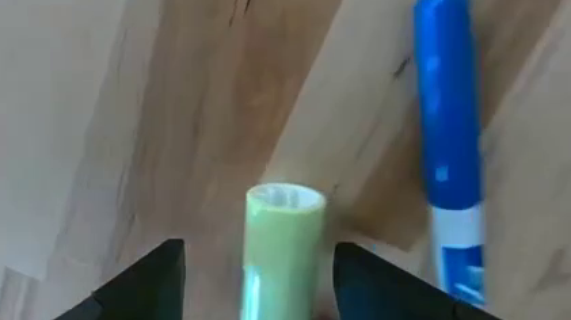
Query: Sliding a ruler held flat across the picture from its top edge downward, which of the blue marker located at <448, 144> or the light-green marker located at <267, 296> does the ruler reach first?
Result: the blue marker
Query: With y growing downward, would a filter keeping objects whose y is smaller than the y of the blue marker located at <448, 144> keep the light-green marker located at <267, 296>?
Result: no
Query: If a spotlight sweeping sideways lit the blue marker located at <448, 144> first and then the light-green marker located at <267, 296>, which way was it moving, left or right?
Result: left
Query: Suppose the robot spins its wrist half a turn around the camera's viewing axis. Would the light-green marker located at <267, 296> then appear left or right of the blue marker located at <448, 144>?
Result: right
